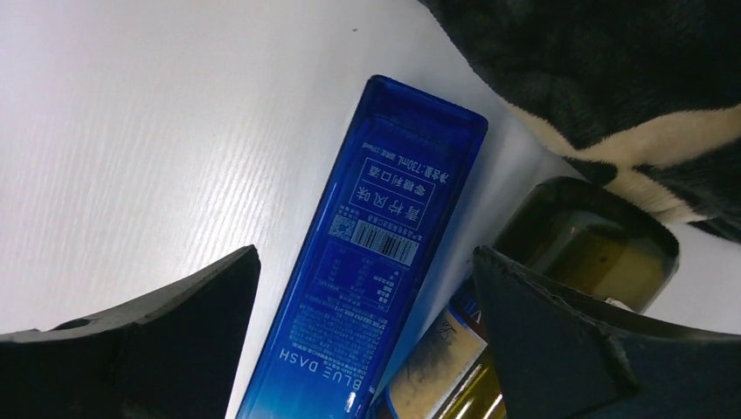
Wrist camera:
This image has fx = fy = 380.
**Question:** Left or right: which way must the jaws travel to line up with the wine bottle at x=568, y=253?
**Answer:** right

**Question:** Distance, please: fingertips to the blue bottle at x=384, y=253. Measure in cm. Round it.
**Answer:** 3 cm

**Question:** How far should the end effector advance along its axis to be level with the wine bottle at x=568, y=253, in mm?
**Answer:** 10 mm

